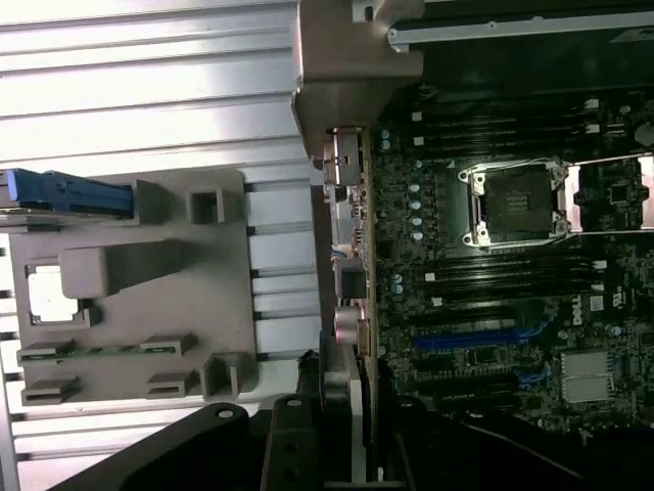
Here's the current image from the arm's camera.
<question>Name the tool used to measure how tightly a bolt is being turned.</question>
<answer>a torque wrench</answer>
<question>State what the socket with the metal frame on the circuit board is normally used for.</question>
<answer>It holds a processor and connects it to the motherboard.</answer>
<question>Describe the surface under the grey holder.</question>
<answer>a ridged, silvery metal surface</answer>
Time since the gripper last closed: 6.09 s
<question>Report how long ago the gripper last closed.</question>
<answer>The gripper last closed 6.09 s ago.</answer>
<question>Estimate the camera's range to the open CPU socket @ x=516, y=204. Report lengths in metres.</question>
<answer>0.350 m</answer>
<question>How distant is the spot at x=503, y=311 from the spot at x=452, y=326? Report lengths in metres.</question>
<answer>0.047 m</answer>
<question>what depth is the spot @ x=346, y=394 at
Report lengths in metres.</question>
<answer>0.114 m</answer>
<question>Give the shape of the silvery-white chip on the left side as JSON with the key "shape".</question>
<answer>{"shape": "square"}</answer>
